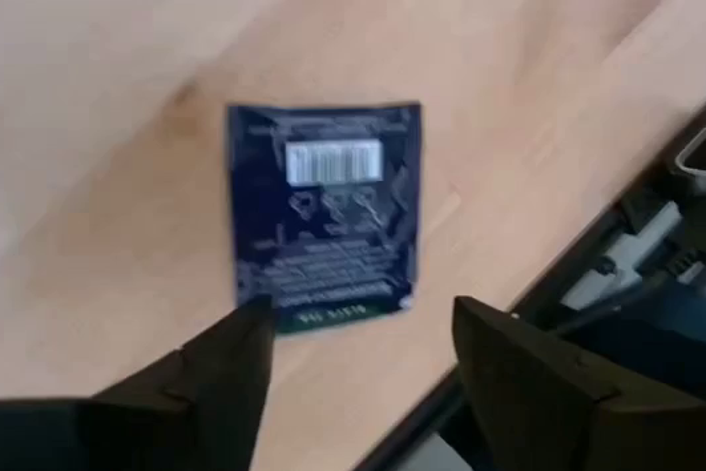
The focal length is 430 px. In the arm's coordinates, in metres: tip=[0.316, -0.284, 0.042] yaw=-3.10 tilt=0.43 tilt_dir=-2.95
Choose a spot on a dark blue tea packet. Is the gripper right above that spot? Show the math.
Dark blue tea packet: pixel (323, 212)
Going straight down, the gripper lands at: (309, 271)
Gap right in the picture ≈ 0.005 m
Gap up in the picture ≈ 0.020 m
Picture right, in the arm's axes = (cos(yaw), sin(yaw)) = (cos(-3.10), sin(-3.10)) = (-0.999, -0.042)
Picture up, in the arm's axes = (-sin(yaw), cos(yaw)) = (0.042, -0.999)
Move = gap right × picture right + gap up × picture up = 0.005 × (-0.999, -0.042) + 0.020 × (0.042, -0.999) = (-0.004, -0.020) m
New position = tip + move = (0.316, -0.284) + (-0.004, -0.020) = (0.312, -0.304) m
Distance to move = √((-0.004)² + (-0.020)²) = 0.02040 m
Lined up (within 0.02 m)? 0.02040 ≥ 0.02, so no
